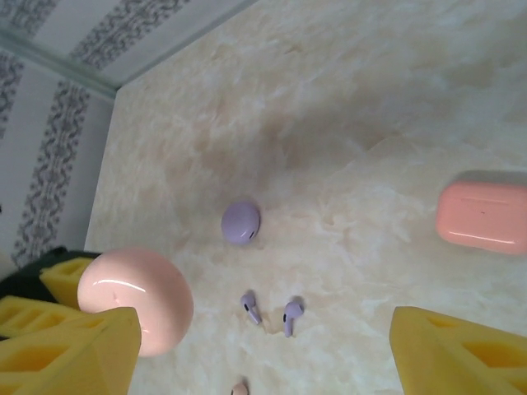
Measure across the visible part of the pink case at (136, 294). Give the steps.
True size ≈ 4.7 cm
Endpoints: (93, 260), (185, 332)
Size in pixels = sqrt((185 - 93)^2 + (332 - 260)^2) = 117 px
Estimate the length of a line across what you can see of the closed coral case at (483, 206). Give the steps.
True size ≈ 4.4 cm
Endpoints: (480, 248), (485, 182)
Size in pixels = sqrt((485 - 480)^2 + (248 - 182)^2) = 66 px
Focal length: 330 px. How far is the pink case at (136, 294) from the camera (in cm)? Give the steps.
Distance from the camera = focal length * true size / size in pixels = 330 * 4.7 / 117 = 13.3 cm
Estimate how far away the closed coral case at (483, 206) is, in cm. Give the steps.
Distance from the camera = focal length * true size / size in pixels = 330 * 4.4 / 66 = 22.0 cm
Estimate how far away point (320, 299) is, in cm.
29.2
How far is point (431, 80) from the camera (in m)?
0.273
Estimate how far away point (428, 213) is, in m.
0.250
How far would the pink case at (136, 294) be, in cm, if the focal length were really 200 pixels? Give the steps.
Distance from the camera = focal length * true size / size in pixels = 200 * 4.7 / 117 = 8.0 cm
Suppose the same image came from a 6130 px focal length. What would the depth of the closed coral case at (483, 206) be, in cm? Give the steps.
Distance from the camera = focal length * true size / size in pixels = 6130 * 4.4 / 66 = 408.7 cm
